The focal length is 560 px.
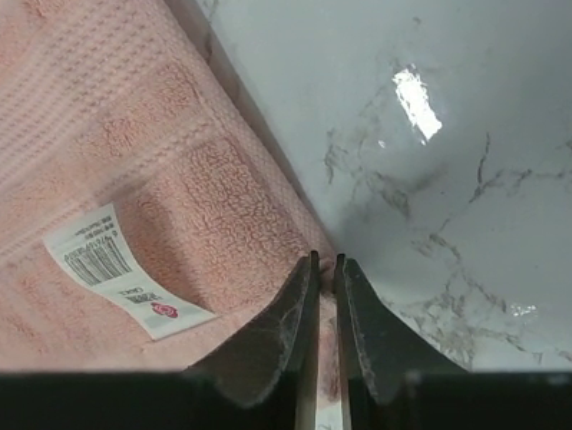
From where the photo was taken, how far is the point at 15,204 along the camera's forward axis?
0.695ft

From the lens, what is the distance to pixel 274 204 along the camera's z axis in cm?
15.5

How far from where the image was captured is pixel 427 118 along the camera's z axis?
0.12m

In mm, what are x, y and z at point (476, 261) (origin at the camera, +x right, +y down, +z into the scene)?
(47, 11, 134)

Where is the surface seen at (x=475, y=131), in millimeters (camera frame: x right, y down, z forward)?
(42, -19, 121)

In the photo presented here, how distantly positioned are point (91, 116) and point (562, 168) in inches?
5.22

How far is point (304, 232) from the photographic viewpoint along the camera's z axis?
0.15 meters

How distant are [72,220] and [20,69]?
0.05 m

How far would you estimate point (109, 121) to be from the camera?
0.17m

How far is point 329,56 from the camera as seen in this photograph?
0.432 ft

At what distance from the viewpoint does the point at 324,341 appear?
6.67 inches

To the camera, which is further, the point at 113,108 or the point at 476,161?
the point at 113,108

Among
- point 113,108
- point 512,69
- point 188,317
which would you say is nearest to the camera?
point 512,69

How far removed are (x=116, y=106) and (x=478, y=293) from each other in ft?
0.37

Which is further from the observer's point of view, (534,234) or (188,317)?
(188,317)

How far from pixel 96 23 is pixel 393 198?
0.10m

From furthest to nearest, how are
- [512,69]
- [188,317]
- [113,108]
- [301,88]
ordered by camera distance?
[188,317] → [113,108] → [301,88] → [512,69]

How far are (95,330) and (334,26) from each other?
0.500ft

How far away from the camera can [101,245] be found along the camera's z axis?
173 millimetres

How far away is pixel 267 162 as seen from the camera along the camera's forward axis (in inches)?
5.94

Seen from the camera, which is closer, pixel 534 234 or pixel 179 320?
pixel 534 234

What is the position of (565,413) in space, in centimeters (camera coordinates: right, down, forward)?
(1.6, 1.2, 3.2)

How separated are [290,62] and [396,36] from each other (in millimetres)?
29
